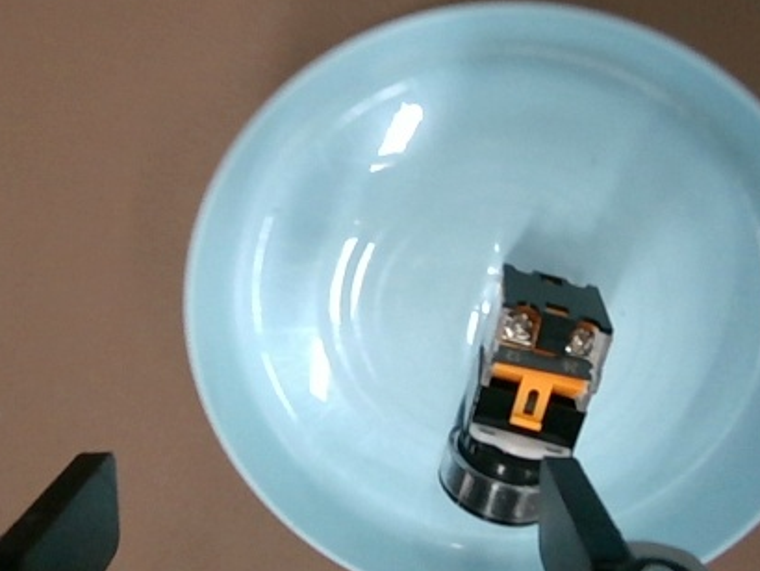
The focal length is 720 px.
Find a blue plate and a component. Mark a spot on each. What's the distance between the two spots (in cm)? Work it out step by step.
Blue plate: at (462, 141), depth ≈ 20.6 cm
Component: at (531, 392), depth ≈ 19.1 cm
Gap across the image ≈ 7.0 cm
Depth gap = 20.6 − 19.1 = 1.5 cm
Distance = √(gap across the image² + depth gap²) = √(7.0² + 1.5²) = 7.2 cm
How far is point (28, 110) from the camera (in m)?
0.23
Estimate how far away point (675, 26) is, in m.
0.20
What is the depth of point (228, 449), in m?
0.22
